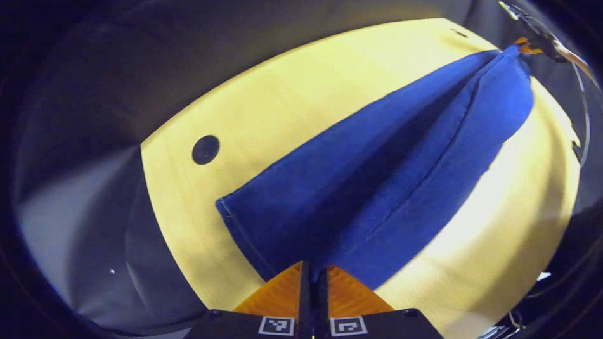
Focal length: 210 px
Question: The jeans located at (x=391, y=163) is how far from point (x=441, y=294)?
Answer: Roughly 8.4 inches.

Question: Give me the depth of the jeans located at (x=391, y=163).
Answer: Roughly 9.0 inches.

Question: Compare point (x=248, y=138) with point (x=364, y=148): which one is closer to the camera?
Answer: Point (x=364, y=148).

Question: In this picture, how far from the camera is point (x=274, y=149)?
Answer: Roughly 10.7 inches.

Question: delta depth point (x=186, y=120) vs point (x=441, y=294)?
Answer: Roughly 6.0 inches.

